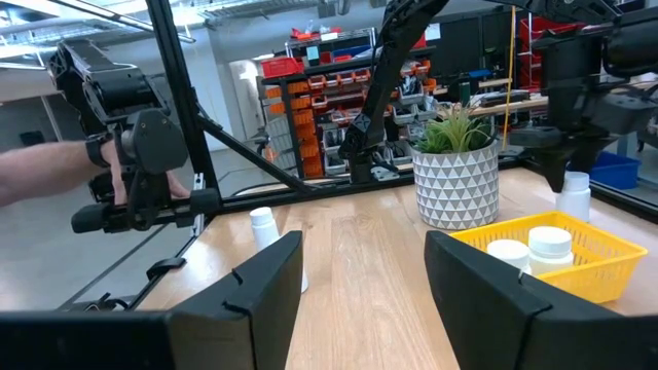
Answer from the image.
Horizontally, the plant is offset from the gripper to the right.
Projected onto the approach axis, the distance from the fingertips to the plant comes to 401 mm.
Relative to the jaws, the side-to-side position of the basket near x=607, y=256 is 269 mm to the right.
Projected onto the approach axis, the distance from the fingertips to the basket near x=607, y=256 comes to 194 mm.
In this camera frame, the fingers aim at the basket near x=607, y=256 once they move down.
